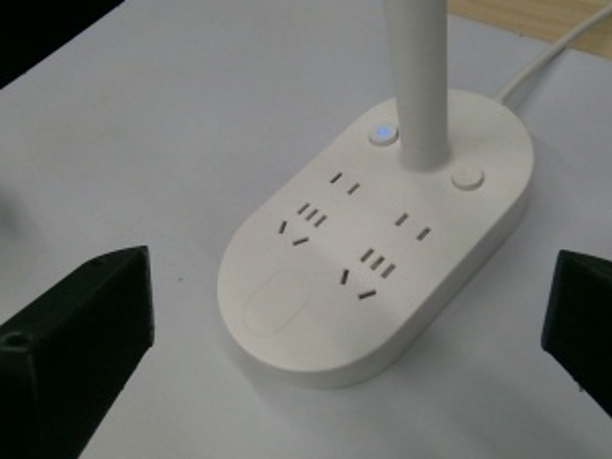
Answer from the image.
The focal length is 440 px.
Q: What's the camera depth reading for point 108,425 (inches)? Round it.
A: 9 inches, roughly.
Q: What's the camera depth reading for point 354,169 (inches)? Round it.
A: 9 inches, roughly.
Q: What's the camera depth reading for point 482,63 (inches)? Round it.
A: 11 inches, roughly.
Q: What's the camera depth reading for point 562,151 (inches)? Round it.
A: 9 inches, roughly.
